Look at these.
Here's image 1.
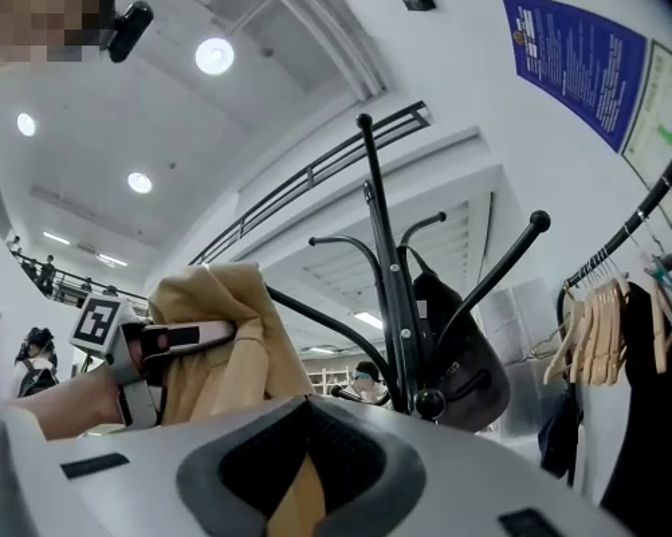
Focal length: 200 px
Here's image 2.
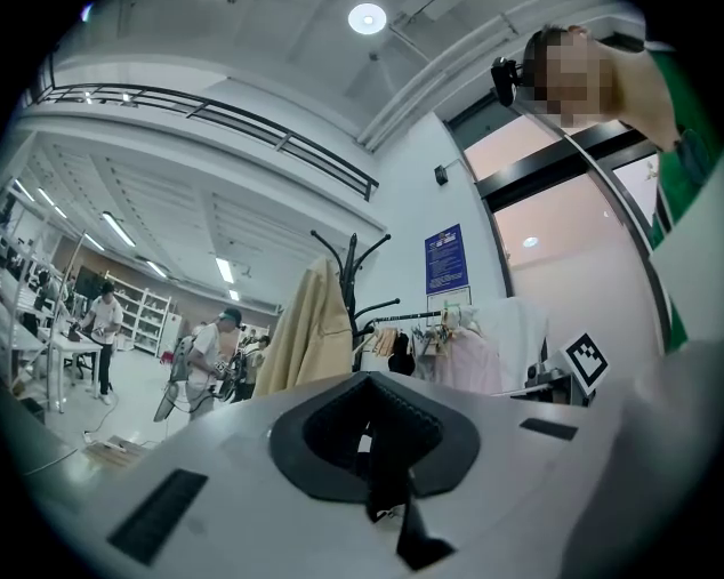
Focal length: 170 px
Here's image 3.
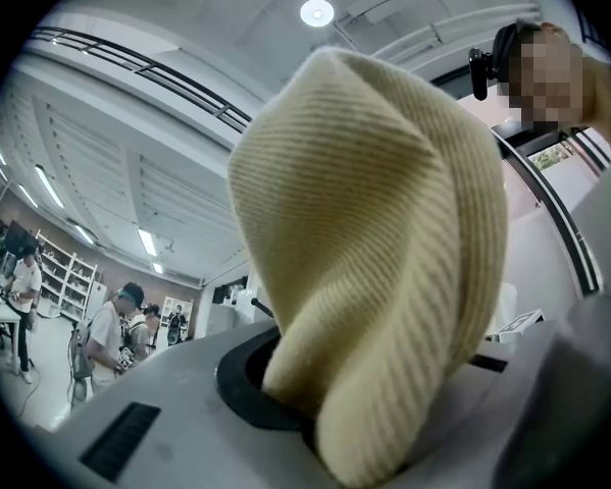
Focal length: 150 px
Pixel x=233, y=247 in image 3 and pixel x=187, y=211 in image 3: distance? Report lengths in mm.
About 1054 mm
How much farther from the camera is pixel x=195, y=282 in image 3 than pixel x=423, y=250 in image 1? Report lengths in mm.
2292 mm
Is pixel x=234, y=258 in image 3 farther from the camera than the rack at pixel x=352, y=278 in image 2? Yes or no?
Yes
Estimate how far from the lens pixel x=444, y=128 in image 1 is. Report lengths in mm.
About 1172 mm
